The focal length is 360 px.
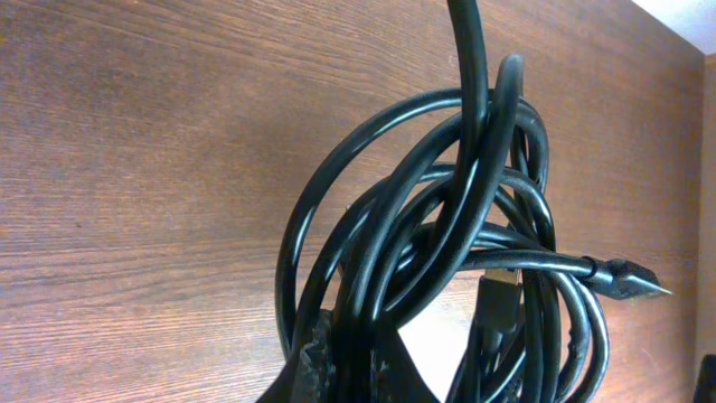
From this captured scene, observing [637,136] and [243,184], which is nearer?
[243,184]

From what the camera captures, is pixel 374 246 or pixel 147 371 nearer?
pixel 374 246

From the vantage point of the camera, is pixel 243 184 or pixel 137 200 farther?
pixel 243 184

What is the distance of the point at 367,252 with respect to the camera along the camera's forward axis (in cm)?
8.8

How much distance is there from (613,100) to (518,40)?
23.4cm

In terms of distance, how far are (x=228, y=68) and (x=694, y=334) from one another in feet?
3.155

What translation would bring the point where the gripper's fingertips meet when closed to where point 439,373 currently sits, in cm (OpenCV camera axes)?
(8.2, 14.0, 27.2)

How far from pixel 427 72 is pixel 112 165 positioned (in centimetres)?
27.9

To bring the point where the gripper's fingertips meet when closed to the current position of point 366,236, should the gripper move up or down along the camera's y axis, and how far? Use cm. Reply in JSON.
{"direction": "up", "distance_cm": 2.5}

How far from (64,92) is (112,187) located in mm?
61

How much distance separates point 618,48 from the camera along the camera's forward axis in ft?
1.822

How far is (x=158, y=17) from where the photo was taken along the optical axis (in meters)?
0.237

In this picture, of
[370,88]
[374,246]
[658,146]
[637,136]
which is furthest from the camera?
[658,146]

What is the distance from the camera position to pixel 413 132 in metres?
0.348

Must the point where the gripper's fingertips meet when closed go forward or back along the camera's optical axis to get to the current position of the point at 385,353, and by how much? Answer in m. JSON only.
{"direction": "back", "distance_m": 0.024}

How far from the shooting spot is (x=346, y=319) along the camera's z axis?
0.288ft

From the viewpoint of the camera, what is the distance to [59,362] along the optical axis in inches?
8.35

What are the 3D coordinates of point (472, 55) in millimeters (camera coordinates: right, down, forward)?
(28, -36, 89)

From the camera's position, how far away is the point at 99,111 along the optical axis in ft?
0.726

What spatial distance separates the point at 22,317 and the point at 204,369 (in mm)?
109

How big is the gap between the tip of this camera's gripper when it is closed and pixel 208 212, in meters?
0.192

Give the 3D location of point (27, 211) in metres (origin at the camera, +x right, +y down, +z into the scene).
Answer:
(-0.189, 0.005, 0.204)

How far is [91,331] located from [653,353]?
81.2cm

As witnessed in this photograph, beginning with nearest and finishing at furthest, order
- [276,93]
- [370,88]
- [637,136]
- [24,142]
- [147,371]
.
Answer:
[24,142], [147,371], [276,93], [370,88], [637,136]

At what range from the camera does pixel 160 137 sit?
23.9 cm

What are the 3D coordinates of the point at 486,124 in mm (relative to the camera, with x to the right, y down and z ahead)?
(32, -19, 91)

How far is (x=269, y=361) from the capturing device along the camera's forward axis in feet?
0.909
